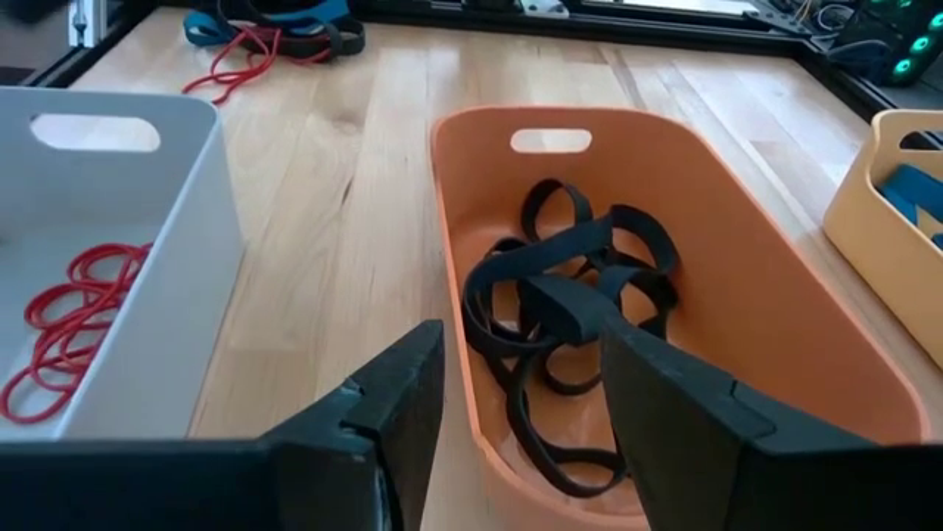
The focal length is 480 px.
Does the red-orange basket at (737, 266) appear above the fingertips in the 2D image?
yes

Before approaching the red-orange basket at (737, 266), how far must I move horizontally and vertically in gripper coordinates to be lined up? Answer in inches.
right by 4.5 in / down by 0.9 in

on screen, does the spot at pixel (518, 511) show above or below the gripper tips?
below

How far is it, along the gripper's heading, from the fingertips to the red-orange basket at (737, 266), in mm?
approximately 115 mm

